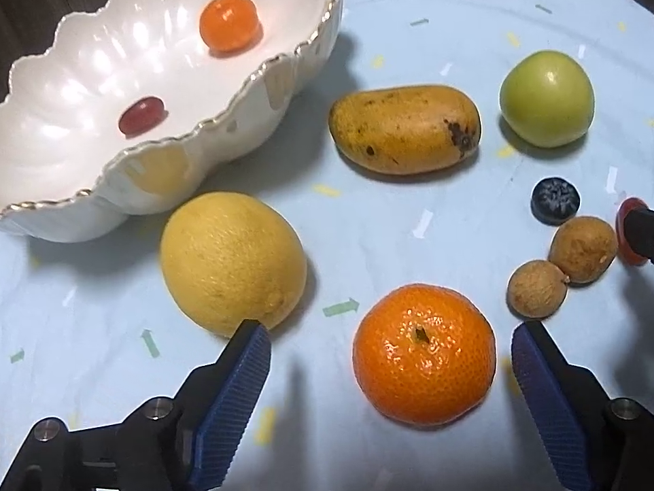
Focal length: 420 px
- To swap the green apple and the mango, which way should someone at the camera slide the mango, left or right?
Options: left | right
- right
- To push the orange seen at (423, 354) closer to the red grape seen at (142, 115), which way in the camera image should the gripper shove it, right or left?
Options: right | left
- left
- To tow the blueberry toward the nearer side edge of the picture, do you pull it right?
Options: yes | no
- yes
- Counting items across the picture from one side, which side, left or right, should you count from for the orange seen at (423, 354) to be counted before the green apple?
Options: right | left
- left
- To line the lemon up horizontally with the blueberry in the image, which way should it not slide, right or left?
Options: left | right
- left
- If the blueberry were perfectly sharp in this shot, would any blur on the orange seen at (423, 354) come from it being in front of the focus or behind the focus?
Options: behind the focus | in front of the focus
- in front of the focus
